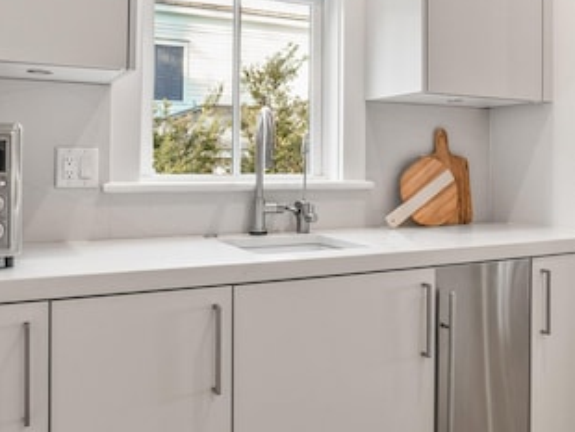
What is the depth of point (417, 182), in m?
2.504
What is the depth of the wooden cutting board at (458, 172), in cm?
260.4
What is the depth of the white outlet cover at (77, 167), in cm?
196.4
